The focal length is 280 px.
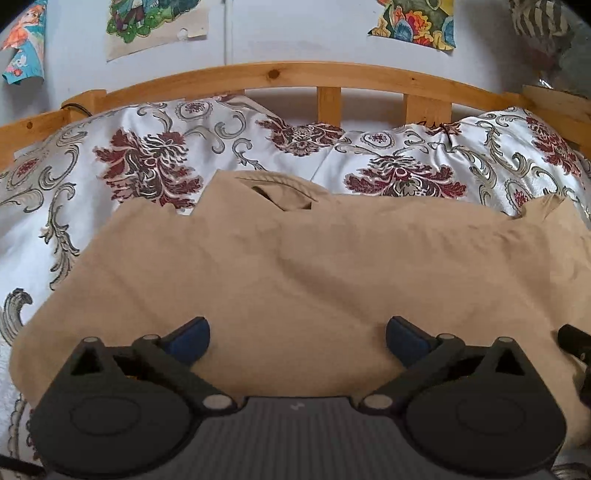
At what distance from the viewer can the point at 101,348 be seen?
74 millimetres

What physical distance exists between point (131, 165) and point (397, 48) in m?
0.599

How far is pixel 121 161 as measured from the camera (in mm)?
256

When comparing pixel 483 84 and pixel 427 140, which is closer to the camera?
pixel 427 140

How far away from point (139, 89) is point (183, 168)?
300 millimetres

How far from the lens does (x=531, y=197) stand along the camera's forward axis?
0.298m

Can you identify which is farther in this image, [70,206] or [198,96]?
[198,96]

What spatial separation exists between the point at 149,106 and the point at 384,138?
411 mm

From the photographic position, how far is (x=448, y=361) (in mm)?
74

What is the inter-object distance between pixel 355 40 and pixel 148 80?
46.7 cm

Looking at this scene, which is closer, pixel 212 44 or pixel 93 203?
pixel 93 203

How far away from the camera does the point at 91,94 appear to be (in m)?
0.407

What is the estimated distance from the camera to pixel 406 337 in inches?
4.55

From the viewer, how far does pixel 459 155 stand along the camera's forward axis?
373 mm

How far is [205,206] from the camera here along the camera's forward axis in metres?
0.256

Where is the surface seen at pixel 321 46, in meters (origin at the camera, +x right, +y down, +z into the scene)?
(0.055, -0.424, 0.491)

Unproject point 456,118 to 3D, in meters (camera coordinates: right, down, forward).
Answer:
(0.375, -0.293, 0.523)

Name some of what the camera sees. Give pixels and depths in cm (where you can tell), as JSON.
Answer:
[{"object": "floral bedspread", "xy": [147, 165], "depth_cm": 29.7}, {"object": "tan garment", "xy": [295, 266]}, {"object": "wooden bed rail", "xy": [280, 74], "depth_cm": 46.3}]
